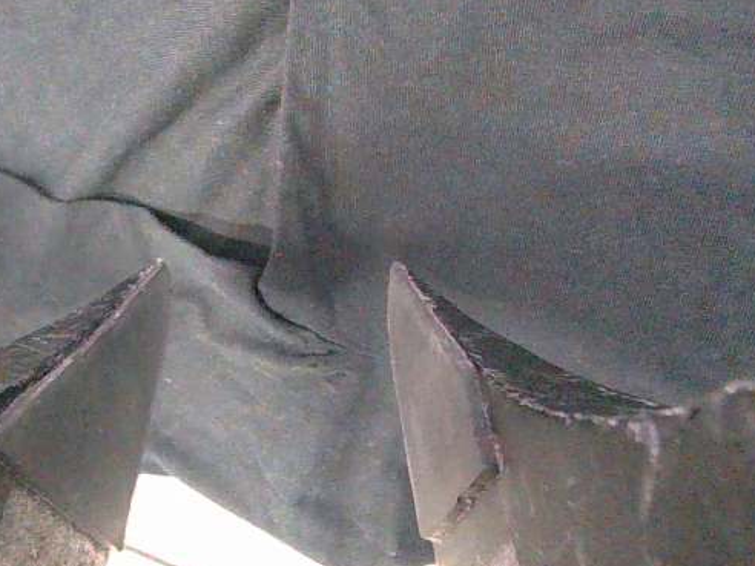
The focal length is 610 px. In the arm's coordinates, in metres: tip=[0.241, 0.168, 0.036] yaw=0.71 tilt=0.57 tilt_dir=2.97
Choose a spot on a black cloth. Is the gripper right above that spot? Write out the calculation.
Black cloth: pixel (280, 69)
Going straight down, the gripper lands at: (311, 238)
Error right in the image ≈ -0.008 m
Error up in the image ≈ 0.046 m
Image right, in the arm's axes = (cos(yaw), sin(yaw)) = (cos(0.71), sin(0.71)) = (0.758, 0.652)
Image up, in the arm's axes = (-sin(yaw), cos(yaw)) = (-0.652, 0.758)
Move = error right · image right + error up · image up = -0.008 · (0.758, 0.652) + 0.046 · (-0.652, 0.758) = (-0.036, 0.030) m
Target = tip + move = (0.241, 0.168) + (-0.036, 0.030) = (0.205, 0.198) m
Length of the move = √((-0.036)² + 0.030²) = 0.047 m
Lined up (within 0.02 m)? 0.047 ≥ 0.02, so no
